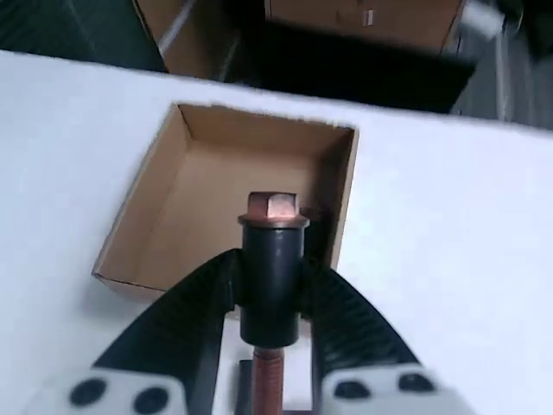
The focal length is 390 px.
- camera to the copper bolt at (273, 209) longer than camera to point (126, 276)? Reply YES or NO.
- NO
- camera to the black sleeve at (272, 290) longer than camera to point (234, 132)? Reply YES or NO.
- NO
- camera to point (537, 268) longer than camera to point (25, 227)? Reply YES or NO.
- NO
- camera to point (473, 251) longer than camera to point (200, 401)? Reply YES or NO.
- YES
